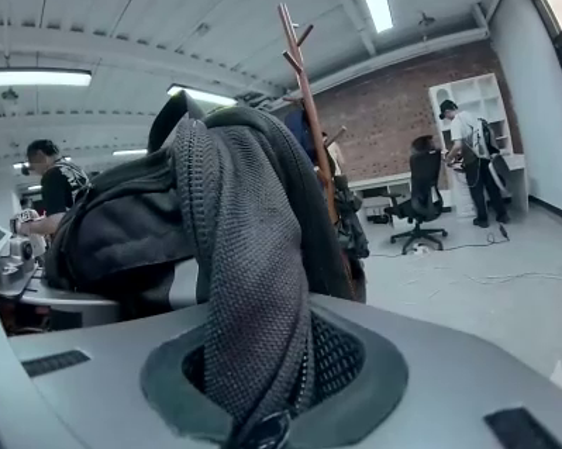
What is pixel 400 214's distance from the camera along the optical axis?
2.135 meters

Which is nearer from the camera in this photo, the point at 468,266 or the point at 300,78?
the point at 300,78

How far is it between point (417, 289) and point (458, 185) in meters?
1.771

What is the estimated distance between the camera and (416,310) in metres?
1.333

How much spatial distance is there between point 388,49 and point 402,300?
11.528 feet

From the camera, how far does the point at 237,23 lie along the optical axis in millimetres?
1661

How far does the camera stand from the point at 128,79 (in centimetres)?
209.9

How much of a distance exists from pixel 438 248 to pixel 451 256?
22.0 cm

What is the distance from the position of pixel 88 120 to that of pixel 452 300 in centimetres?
516.1

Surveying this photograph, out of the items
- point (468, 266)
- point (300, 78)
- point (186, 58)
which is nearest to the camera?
point (300, 78)

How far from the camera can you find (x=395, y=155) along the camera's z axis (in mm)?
3001

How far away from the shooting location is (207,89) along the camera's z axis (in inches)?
111.25

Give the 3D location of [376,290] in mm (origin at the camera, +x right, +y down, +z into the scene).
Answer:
(809, 581, 1727)

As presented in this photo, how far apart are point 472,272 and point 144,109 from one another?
5.038 meters

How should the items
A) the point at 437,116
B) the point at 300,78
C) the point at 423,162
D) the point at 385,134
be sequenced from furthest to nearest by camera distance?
the point at 385,134 > the point at 437,116 > the point at 423,162 > the point at 300,78

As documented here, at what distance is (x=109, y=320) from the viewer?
0.148 meters

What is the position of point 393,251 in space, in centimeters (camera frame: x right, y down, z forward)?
(128.6, 33.5, 229.7)

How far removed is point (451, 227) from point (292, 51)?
2.869 metres

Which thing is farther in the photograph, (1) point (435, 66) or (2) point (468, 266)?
(1) point (435, 66)

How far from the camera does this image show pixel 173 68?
1.934m

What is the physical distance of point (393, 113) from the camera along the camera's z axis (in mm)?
2816

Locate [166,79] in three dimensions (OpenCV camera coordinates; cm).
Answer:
(-168.5, -205.0, 241.7)

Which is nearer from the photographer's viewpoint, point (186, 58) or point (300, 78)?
point (300, 78)
